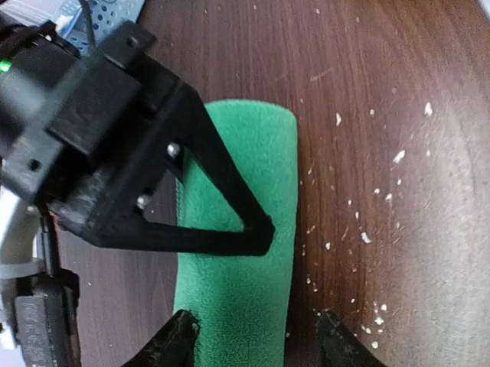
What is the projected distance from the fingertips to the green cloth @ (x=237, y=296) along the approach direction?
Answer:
16 millimetres
